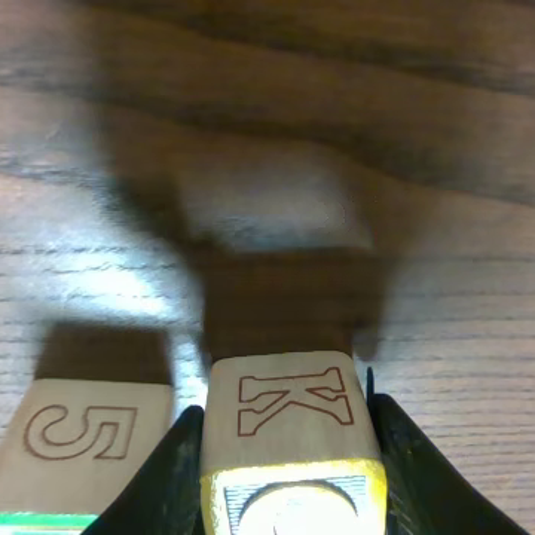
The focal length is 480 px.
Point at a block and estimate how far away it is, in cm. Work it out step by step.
Position in the image: (293, 480)
Edge pixels: (202, 443), (376, 443)
Span in the image = 376 - 202 = 174 px
True span ≈ 2.9 cm
Depth = focal length · true span / span in the image = 480 · 2.9 / 174 = 8.0 cm
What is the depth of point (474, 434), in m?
0.118
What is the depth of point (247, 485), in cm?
7.6
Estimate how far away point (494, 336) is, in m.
0.102
